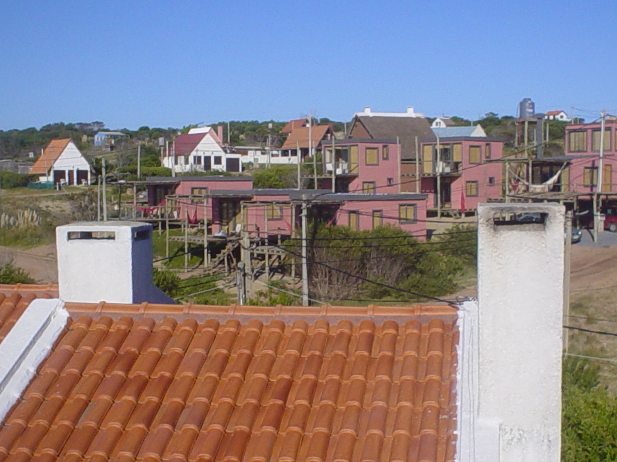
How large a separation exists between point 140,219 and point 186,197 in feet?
13.6

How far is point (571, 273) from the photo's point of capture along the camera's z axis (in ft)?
107

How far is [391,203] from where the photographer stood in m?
40.8

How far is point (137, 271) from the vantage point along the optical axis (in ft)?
22.8

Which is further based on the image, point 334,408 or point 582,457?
point 582,457

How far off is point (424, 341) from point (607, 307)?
23.9 m

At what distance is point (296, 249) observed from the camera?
3360 centimetres

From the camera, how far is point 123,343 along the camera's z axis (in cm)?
590

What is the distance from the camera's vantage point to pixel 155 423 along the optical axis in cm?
509

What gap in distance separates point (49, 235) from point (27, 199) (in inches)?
560

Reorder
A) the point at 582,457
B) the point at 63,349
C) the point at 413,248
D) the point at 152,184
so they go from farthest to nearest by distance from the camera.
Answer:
1. the point at 152,184
2. the point at 413,248
3. the point at 582,457
4. the point at 63,349

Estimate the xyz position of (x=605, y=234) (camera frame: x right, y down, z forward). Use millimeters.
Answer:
(16411, 168, 42153)

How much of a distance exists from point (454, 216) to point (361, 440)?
47593mm

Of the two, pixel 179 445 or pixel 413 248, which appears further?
pixel 413 248

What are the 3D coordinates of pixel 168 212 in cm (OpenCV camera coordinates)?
(-803, -105, 4404)

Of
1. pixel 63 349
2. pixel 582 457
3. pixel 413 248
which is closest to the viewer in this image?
pixel 63 349

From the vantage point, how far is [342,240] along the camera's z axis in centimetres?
3420

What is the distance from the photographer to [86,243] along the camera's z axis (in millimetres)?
6715

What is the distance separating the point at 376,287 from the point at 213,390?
84.4 ft

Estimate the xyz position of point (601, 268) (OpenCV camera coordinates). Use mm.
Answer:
(12891, 1631, 33430)

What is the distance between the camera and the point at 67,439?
502cm

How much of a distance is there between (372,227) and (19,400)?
34.6 meters

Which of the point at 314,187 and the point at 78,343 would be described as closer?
the point at 78,343
